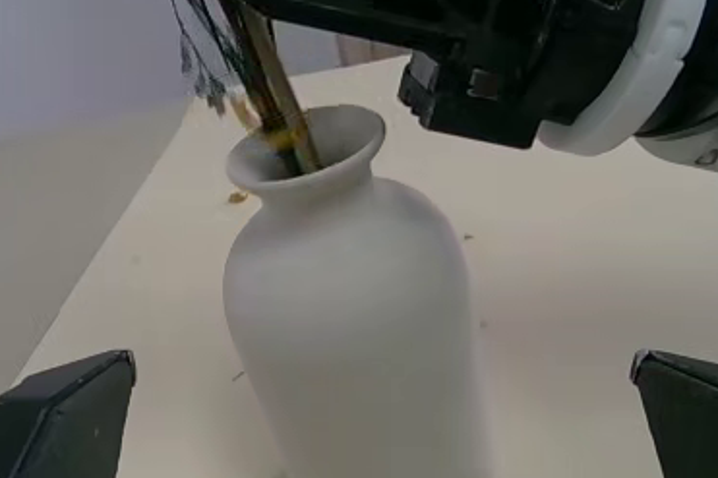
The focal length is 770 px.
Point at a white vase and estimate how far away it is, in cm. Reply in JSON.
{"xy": [349, 295], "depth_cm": 20.5}
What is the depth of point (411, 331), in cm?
21.3
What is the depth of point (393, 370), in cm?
21.6
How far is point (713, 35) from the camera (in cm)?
17.5
